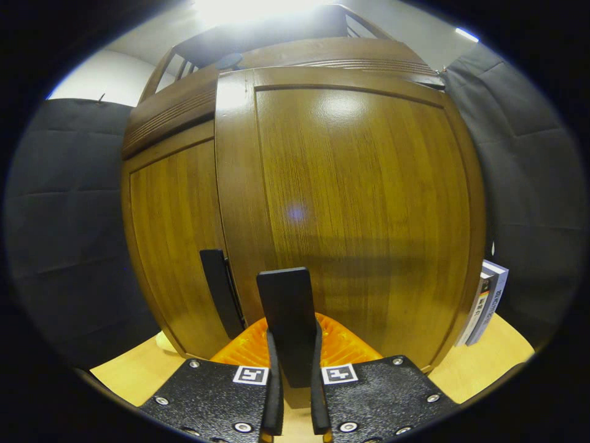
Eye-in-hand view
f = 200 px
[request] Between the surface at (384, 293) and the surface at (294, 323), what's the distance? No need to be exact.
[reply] I'd say 101 mm.
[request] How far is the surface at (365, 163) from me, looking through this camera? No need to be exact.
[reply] Looks like 154 mm.
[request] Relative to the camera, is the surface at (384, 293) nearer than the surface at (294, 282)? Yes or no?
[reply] no
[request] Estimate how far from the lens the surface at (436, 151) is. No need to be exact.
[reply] Approximately 145 mm.
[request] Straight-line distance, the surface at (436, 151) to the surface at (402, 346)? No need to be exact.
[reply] Estimated: 250 mm.
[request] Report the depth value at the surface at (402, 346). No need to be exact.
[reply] I'd say 168 mm.
